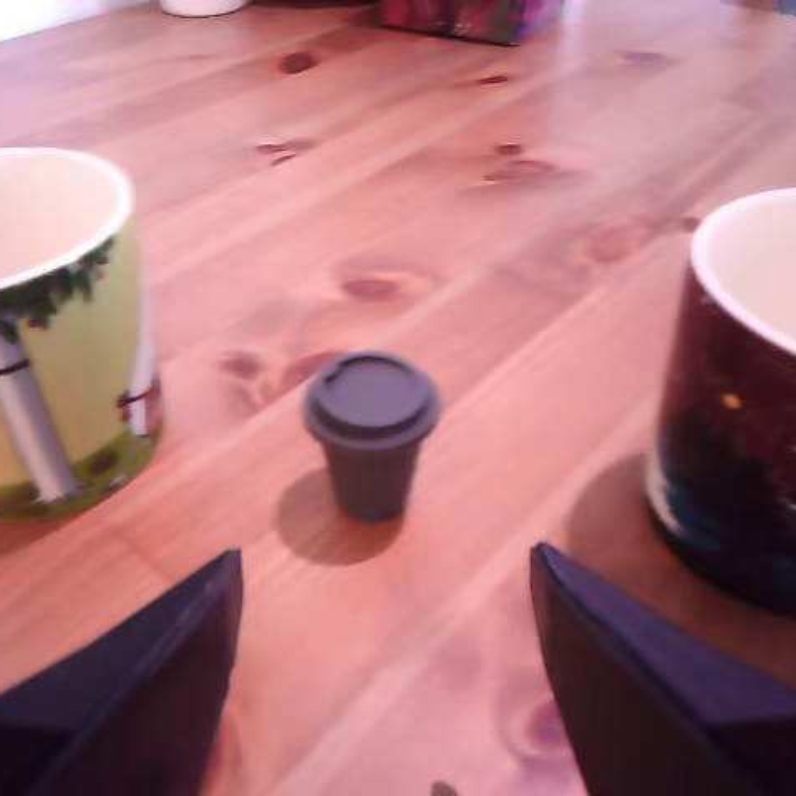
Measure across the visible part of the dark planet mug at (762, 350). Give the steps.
True size ≈ 10.0 cm
Edge pixels: (762, 193), (762, 606)
Apparent size = 606 - 193 = 413 px
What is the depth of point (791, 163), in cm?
37.7
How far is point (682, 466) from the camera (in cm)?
18.4
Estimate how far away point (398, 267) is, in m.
0.315
